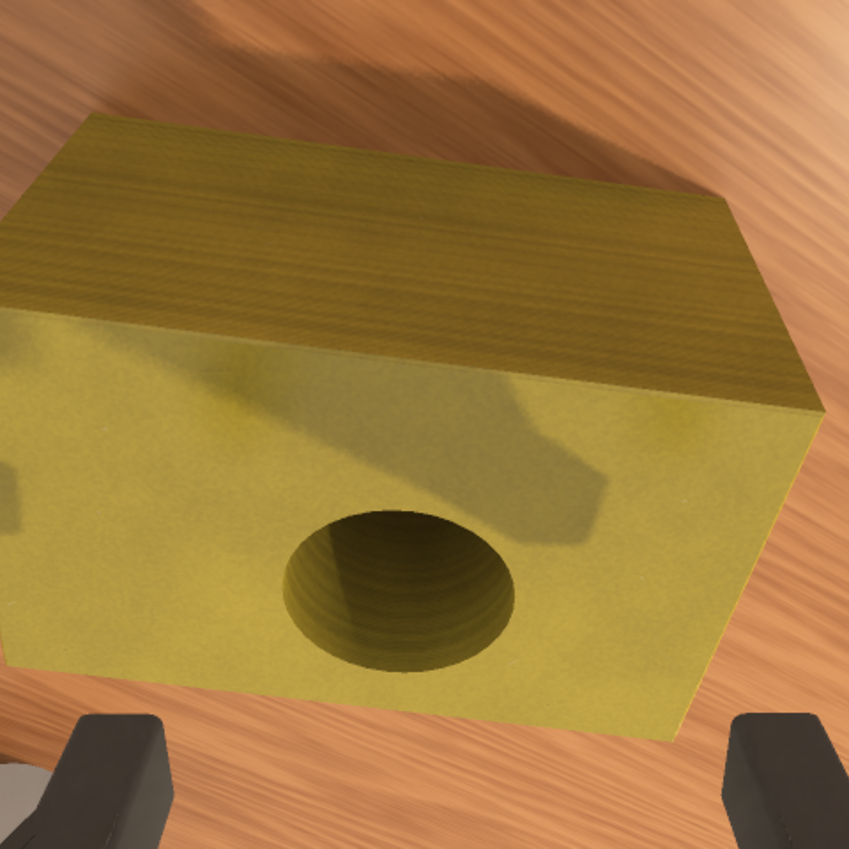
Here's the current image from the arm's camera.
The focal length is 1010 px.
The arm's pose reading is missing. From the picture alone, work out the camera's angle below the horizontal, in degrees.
approximately 53 degrees
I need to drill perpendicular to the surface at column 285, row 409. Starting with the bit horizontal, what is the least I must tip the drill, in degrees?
approximately 90 degrees
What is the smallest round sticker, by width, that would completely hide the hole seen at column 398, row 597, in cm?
approximately 3 centimetres
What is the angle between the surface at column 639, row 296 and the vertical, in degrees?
approximately 0 degrees
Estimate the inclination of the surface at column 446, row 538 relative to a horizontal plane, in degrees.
approximately 90 degrees
